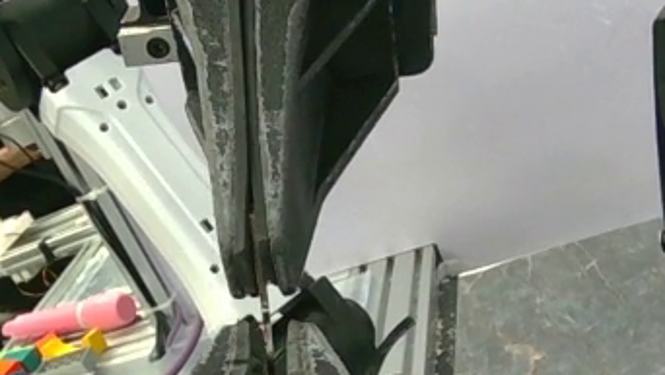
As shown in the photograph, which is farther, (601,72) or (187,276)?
(601,72)

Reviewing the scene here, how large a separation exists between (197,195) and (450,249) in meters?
0.39

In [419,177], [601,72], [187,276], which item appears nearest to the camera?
[187,276]

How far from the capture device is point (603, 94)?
751 millimetres

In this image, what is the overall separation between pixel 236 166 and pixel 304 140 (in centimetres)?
2.0

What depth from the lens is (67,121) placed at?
50.5 centimetres

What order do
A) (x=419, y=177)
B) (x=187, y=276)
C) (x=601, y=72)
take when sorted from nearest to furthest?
(x=187, y=276) < (x=601, y=72) < (x=419, y=177)

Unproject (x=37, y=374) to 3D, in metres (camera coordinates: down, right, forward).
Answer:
(0.205, -0.325, 0.893)

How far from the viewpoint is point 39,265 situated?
1.36 metres

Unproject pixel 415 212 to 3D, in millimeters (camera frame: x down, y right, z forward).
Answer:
(26, 78, 824)

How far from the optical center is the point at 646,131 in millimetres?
760

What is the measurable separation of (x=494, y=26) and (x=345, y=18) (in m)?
0.58

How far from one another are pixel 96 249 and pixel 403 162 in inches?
25.14

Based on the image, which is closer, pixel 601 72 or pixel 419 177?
pixel 601 72

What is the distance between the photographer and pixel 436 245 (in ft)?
2.75

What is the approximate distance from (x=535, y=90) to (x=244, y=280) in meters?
0.65

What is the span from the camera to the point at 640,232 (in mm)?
708

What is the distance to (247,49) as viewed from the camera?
15.0 cm

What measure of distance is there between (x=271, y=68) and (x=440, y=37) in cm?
61.9

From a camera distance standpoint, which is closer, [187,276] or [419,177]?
[187,276]

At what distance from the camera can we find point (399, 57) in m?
0.20

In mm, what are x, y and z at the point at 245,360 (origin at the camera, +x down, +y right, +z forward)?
(25, -13, 119)

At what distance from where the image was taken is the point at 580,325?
628 millimetres
